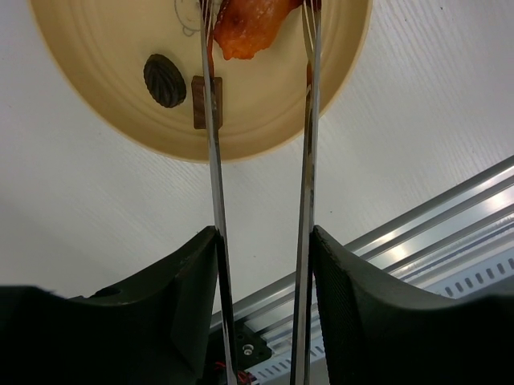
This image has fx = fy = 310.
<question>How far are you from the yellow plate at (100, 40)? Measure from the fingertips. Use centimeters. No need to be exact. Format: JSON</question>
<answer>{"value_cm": 17}</answer>
